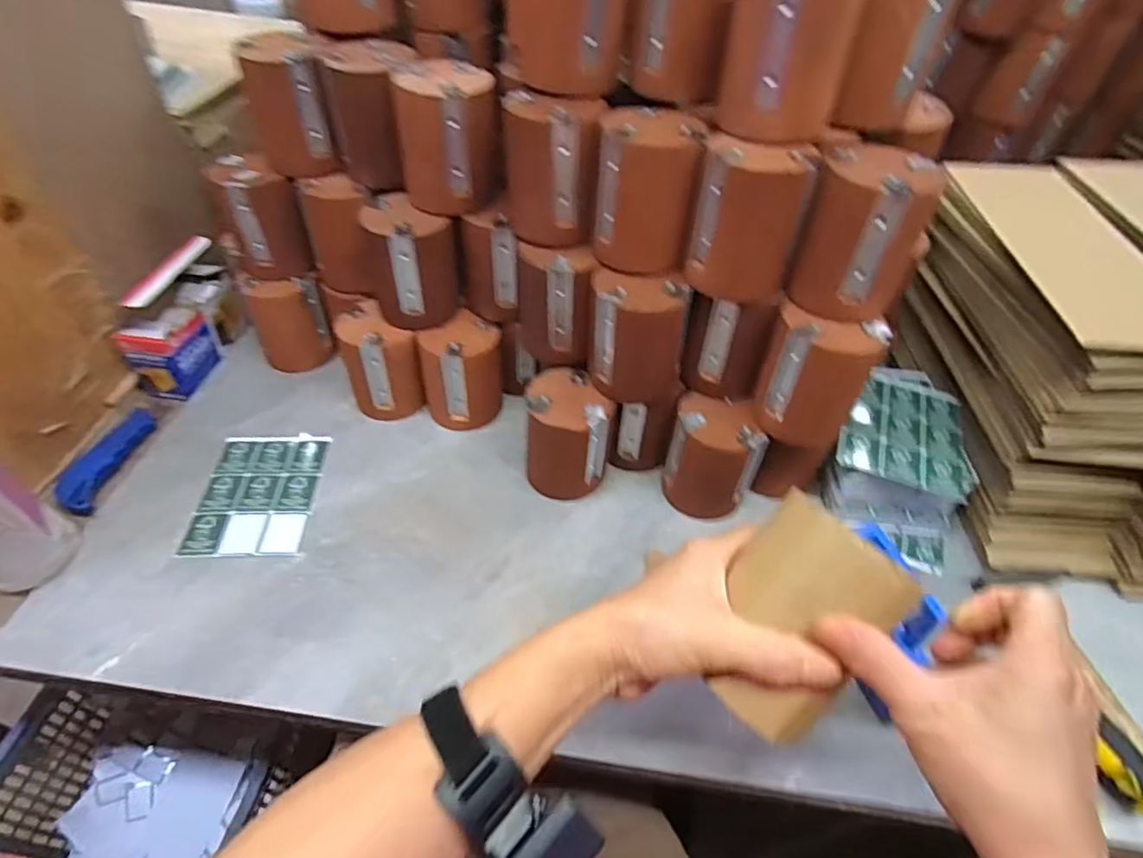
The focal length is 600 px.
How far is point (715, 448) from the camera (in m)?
0.519
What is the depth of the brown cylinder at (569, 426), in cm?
56.1
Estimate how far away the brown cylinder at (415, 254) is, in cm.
57.2
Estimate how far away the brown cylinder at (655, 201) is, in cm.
47.3
